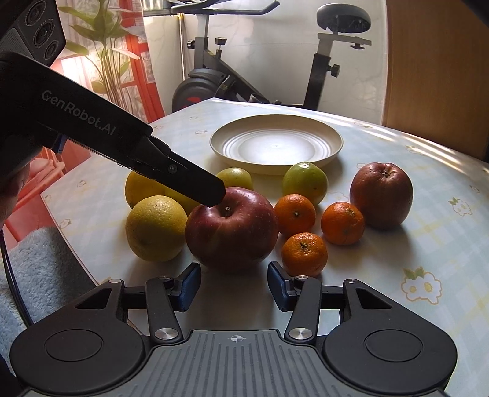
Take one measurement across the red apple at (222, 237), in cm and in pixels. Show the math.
Real size ~ 5.3 cm
Endpoints: (194, 255), (272, 206)
Size in the image = sqrt((272 - 194)**2 + (255 - 206)**2) = 92 px
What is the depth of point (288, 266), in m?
0.162
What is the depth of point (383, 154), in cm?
30.4
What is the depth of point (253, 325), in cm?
14.4
